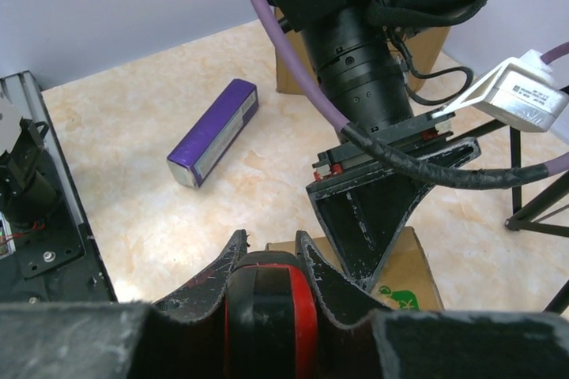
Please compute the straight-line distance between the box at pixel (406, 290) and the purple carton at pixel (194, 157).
~0.323 m

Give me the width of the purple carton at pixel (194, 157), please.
~0.059 m

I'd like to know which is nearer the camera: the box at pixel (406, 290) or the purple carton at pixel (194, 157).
the box

